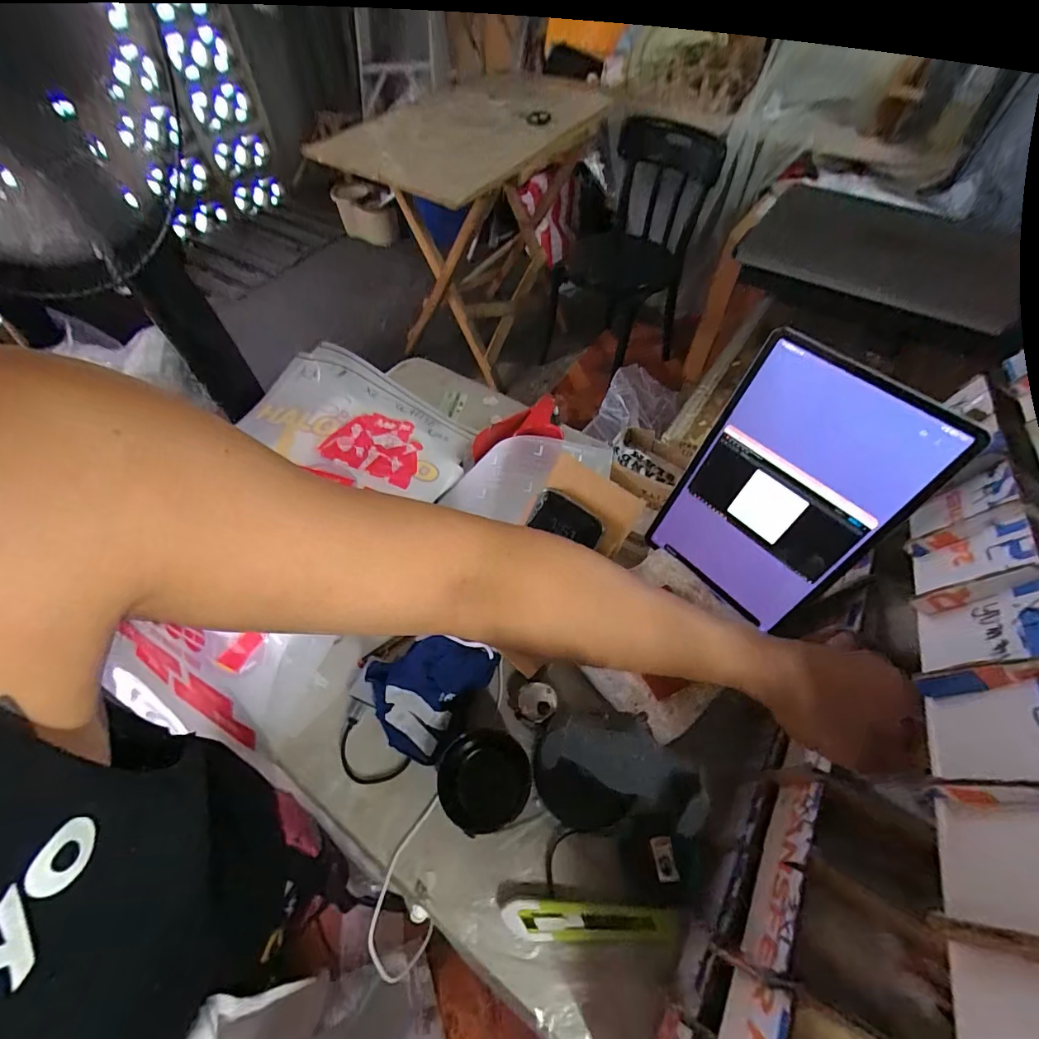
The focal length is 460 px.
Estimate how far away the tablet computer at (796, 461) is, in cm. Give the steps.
Edges: (887, 376), (737, 613)
True size across the view: about 24.9 cm
Size in the image = sqrt((887 - 737)^2 + (613 - 376)^2) = 280 px
Distance from the camera = focal length * true size / size in the image = 460 * 24.9 / 280 = 40.9 cm
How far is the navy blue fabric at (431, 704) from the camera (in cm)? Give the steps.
Edges: (487, 647), (409, 759)
True size across the view: about 14.7 cm
Size in the image = sqrt((487 - 409)^2 + (759 - 647)^2) = 136 px
Distance from the camera = focal length * true size / size in the image = 460 * 14.7 / 136 = 49.7 cm
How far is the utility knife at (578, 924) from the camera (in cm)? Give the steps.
Edges: (501, 916), (676, 924)
True size across the view: about 15.5 cm
Size in the image = sqrt((676 - 501)^2 + (924 - 916)^2) = 175 px
Distance from the camera = focal length * true size / size in the image = 460 * 15.5 / 175 = 40.7 cm
